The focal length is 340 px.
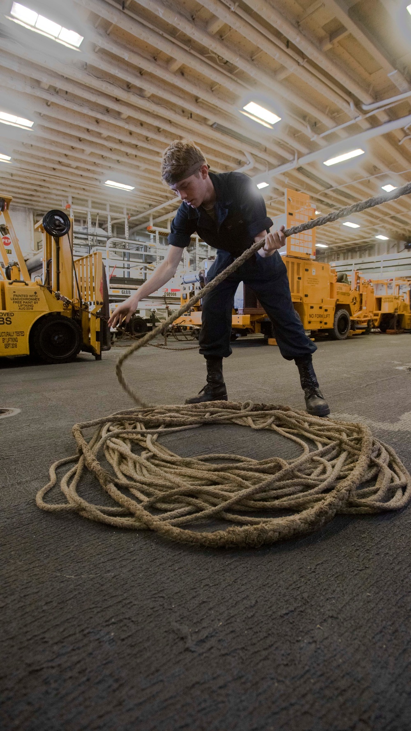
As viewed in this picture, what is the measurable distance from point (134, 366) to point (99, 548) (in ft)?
10.6

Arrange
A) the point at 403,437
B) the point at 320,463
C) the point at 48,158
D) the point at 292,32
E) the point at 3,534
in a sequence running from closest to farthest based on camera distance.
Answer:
the point at 3,534 < the point at 320,463 < the point at 403,437 < the point at 292,32 < the point at 48,158

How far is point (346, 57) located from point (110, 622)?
7.04 metres

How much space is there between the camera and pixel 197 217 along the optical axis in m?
1.81

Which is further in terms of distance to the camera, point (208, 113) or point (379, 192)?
point (379, 192)

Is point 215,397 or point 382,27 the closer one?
point 215,397

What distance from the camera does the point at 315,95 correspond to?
5859 mm

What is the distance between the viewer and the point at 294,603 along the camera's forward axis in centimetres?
62

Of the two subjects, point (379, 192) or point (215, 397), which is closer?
point (215, 397)

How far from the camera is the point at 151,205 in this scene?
1098cm

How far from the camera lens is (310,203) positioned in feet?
21.7

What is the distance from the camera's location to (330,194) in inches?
405

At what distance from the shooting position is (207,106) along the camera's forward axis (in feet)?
20.0

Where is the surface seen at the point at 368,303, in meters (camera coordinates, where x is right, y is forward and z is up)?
(4.60, 9.62, 1.74)

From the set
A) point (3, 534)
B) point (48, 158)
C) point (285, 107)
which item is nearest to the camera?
point (3, 534)

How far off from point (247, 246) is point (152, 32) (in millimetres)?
4400

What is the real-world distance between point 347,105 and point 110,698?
7.67m

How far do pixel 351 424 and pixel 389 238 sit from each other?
1799cm

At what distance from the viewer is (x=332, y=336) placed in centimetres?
819

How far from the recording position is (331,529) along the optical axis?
85cm

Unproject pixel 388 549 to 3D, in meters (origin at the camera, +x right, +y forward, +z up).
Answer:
(0.41, 0.78, -0.42)

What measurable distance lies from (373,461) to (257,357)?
135 inches

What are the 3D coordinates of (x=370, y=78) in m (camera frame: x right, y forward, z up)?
(2.64, 5.48, 4.60)
